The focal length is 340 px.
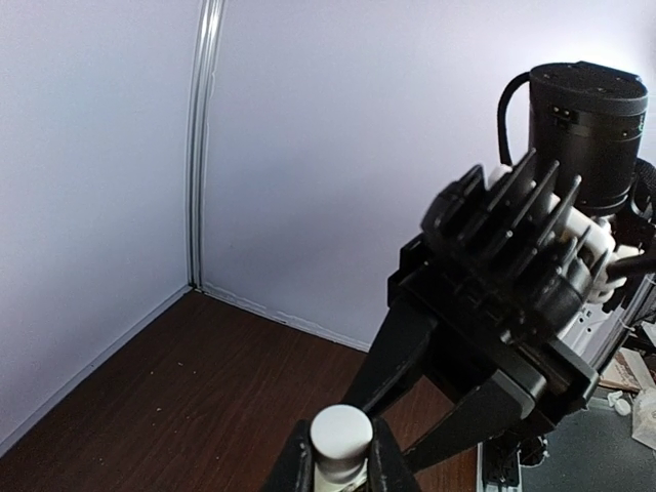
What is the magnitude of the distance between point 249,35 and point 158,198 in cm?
38.5

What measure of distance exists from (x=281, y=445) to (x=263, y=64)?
69.0cm

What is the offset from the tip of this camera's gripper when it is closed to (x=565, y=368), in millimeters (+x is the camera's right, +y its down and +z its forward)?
(84, -11, 12)

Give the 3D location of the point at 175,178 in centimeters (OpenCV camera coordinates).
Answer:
(-35.4, -17.1, 68.9)

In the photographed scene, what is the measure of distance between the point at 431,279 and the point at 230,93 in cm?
67.0

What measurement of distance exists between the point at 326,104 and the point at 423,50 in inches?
8.01

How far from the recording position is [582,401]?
3.79 inches

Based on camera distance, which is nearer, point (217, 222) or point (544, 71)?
point (544, 71)

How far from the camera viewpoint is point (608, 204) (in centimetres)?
12.2

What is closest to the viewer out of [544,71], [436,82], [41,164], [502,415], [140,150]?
[502,415]

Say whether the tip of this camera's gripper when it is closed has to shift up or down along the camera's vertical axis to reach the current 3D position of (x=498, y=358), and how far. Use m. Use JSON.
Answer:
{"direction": "up", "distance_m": 0.018}

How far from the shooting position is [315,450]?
79 millimetres

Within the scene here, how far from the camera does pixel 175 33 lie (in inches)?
20.60

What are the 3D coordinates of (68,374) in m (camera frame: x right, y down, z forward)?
(-0.501, 0.219, 0.482)

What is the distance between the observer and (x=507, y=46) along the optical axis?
463 mm

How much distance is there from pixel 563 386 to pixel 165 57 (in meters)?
0.731

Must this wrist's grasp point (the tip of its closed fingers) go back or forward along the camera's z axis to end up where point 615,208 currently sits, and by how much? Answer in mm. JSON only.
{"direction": "forward", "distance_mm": 31}

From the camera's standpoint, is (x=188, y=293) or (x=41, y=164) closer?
(x=41, y=164)

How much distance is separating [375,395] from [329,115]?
1.903ft

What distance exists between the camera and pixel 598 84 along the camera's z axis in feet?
0.350

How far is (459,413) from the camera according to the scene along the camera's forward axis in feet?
0.343

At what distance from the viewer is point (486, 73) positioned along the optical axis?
0.494 meters

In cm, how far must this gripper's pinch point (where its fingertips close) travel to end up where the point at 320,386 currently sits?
55.3

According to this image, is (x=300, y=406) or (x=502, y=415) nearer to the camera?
(x=502, y=415)

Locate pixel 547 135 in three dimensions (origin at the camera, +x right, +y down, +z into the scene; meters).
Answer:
(0.090, -0.052, 0.123)

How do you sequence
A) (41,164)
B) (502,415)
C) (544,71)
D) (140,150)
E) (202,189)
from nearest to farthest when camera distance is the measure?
1. (502,415)
2. (544,71)
3. (41,164)
4. (140,150)
5. (202,189)

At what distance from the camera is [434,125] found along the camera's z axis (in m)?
0.557
